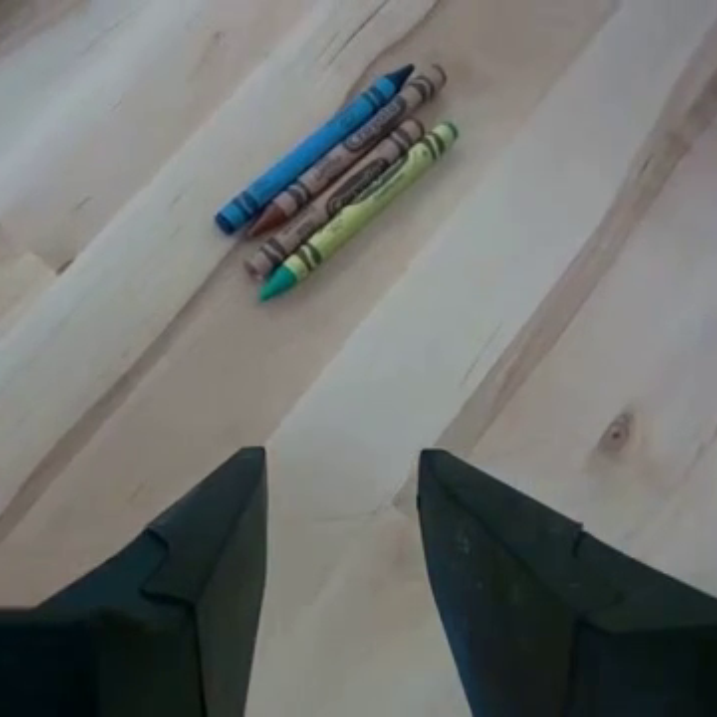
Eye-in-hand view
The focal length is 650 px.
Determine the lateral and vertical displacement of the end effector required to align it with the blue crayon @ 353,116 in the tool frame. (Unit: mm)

Right: 13 millimeters / up: 60 millimeters.

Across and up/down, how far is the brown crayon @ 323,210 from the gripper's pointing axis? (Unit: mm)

Right: 2 millimeters / up: 30 millimeters.

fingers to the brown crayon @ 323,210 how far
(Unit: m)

Approximately 0.130 meters.

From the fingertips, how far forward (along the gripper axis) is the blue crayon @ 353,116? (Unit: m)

Approximately 0.143 meters.

